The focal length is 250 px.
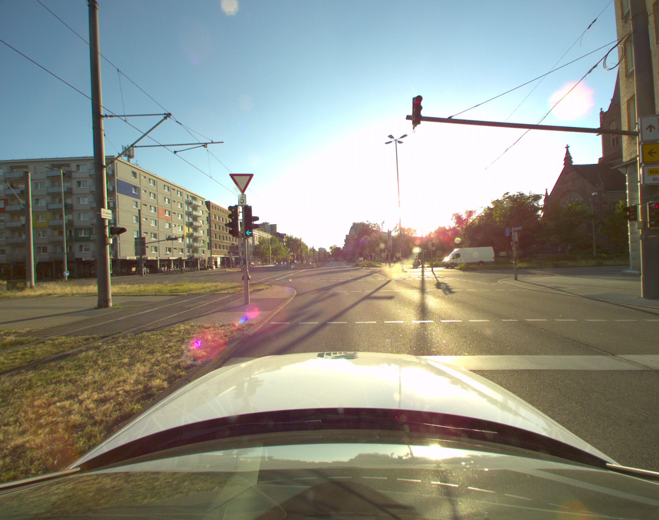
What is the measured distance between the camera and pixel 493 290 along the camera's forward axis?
11.7m

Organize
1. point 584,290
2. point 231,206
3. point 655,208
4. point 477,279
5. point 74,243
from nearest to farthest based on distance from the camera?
1. point 231,206
2. point 584,290
3. point 477,279
4. point 74,243
5. point 655,208

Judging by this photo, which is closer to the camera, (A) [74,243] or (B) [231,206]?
(B) [231,206]

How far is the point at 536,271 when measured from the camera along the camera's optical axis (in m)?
22.4

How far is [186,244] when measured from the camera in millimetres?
62739

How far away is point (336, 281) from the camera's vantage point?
1735cm

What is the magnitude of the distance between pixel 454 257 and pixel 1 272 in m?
81.6

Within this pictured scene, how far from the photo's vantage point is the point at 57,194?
1676 inches

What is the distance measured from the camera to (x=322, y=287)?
45.9ft

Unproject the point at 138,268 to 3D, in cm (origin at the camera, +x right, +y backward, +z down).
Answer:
(-3817, -4811, 197)

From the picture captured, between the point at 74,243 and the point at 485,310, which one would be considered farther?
the point at 74,243

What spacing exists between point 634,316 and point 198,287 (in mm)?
17325

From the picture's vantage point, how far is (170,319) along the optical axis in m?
6.93

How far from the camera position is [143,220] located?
49.2 metres

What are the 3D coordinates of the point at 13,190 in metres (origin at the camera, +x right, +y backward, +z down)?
(-55.36, -42.61, -11.69)

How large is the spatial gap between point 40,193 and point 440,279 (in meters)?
65.8

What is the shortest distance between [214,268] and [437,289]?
7643 centimetres

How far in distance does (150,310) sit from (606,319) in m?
13.0

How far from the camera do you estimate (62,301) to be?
10.6 meters

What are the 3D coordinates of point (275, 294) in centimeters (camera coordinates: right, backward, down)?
(-265, -1123, 161)

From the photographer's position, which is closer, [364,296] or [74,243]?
[364,296]

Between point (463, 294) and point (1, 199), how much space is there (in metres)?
73.1

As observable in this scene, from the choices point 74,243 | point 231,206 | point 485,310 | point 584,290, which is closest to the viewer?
point 485,310
